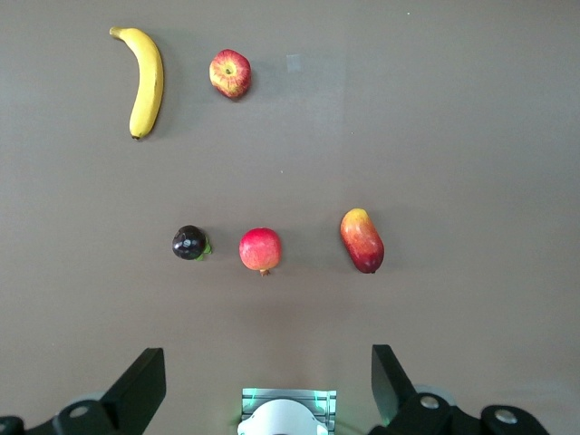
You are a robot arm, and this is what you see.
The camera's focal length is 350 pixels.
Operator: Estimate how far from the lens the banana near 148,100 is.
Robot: Roughly 601 millimeters.
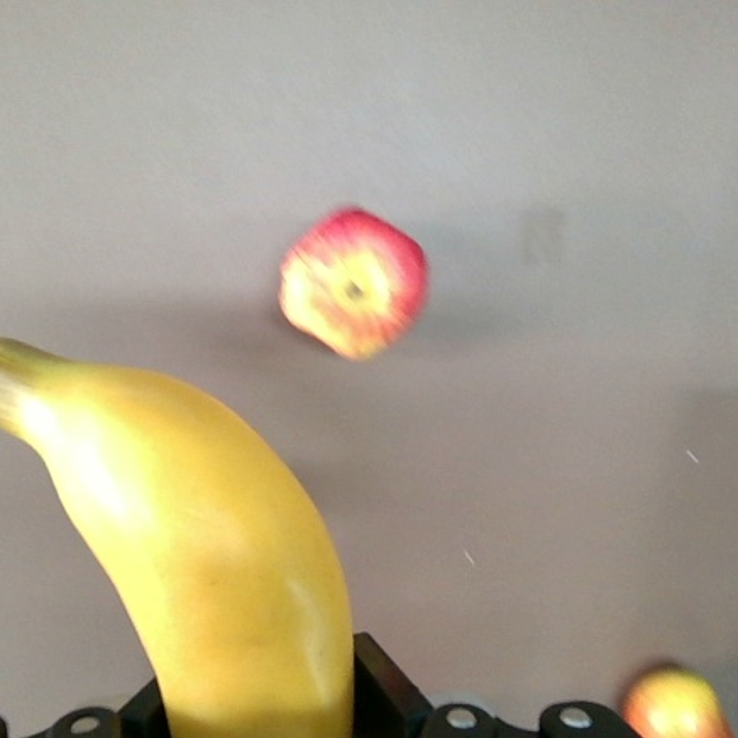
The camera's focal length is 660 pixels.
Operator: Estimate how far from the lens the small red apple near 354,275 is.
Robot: Roughly 295 millimeters.
